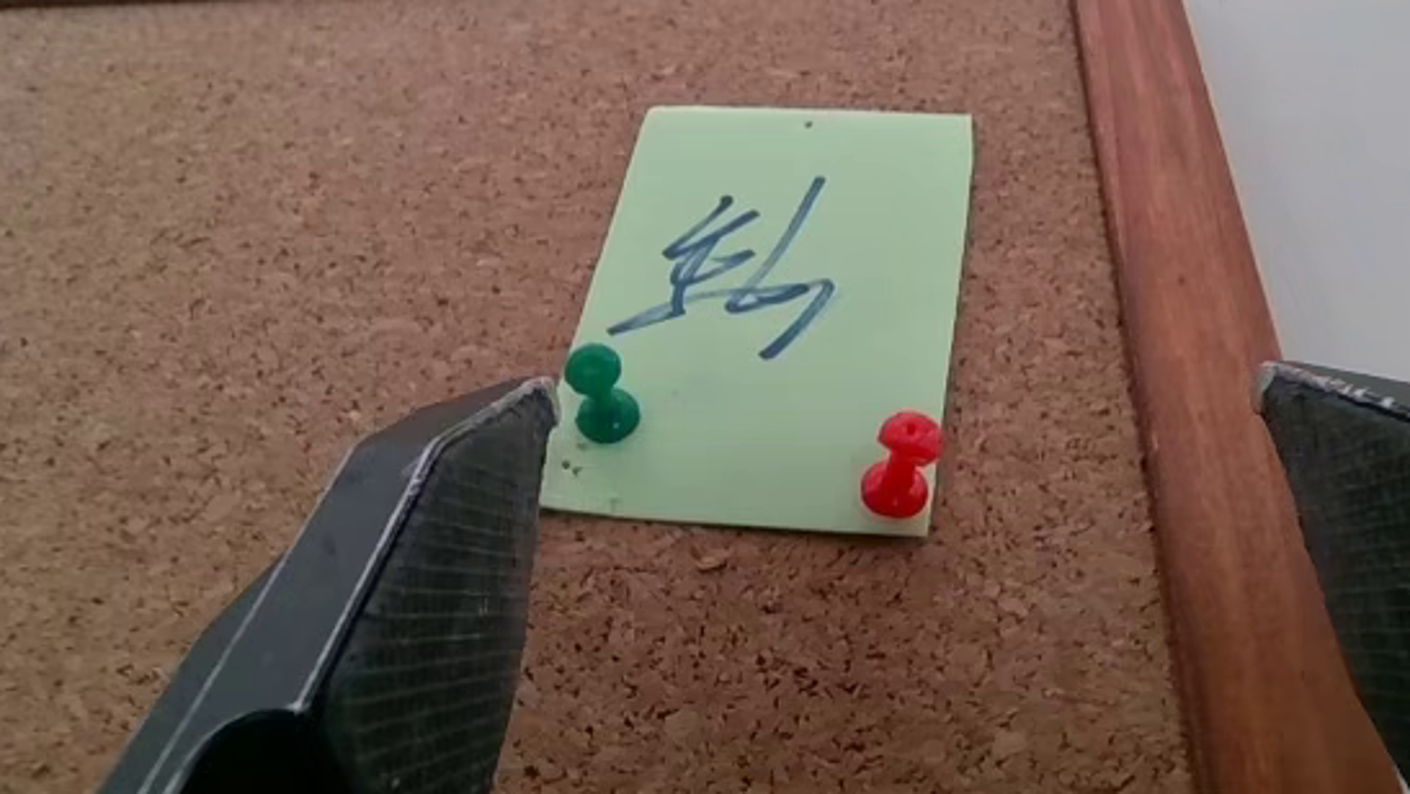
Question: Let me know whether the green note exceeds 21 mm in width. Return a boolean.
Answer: True

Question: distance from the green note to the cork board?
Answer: Roughly 87 mm.

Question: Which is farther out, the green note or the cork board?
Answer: The cork board.

